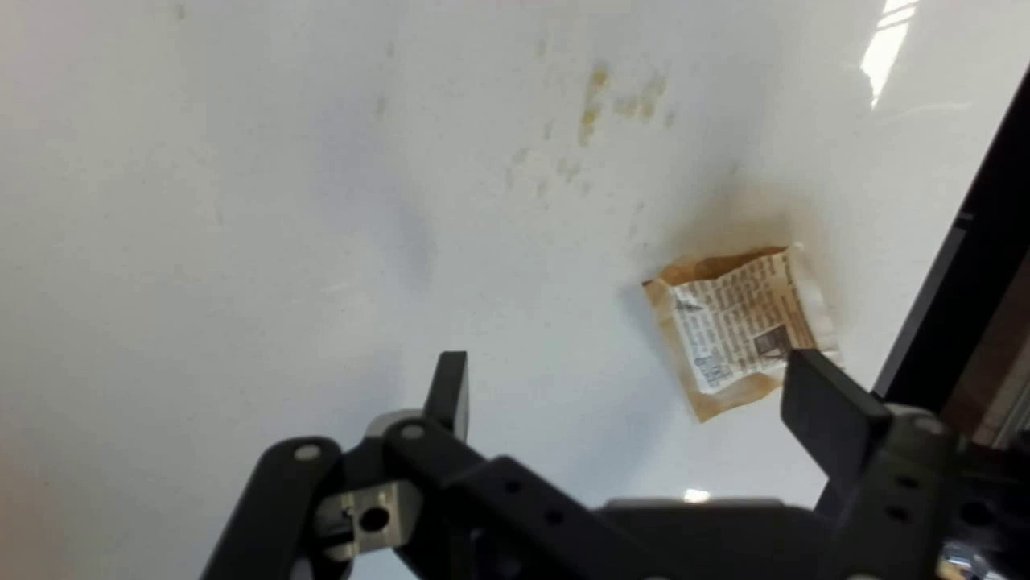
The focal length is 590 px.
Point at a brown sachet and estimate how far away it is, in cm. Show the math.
Location: (728, 331)
Endpoints: (667, 351), (818, 290)
Span in the image = √((818 − 667)² + (351 − 290)²) = 163 px
Actual span ≈ 5.1 cm
Depth = focal length × actual span ÷ span in the image = 590 × 5.1 ÷ 163 = 18.5 cm
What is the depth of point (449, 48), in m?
0.163
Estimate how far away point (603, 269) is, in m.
0.181
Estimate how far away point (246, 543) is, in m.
0.086
